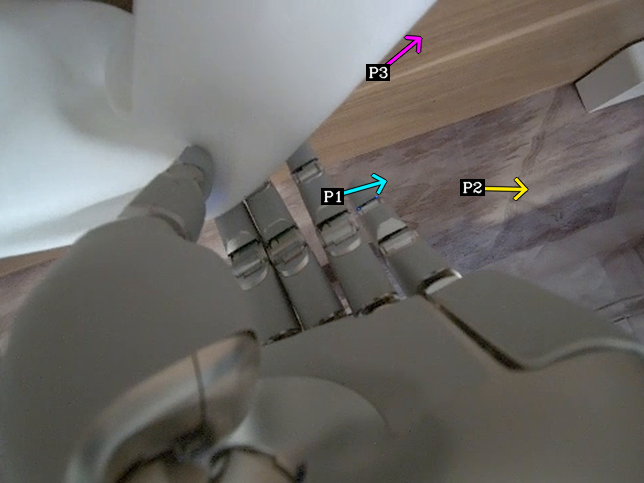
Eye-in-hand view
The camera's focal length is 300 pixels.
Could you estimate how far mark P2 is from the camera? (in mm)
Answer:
437
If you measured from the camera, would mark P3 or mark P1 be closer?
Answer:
mark P3
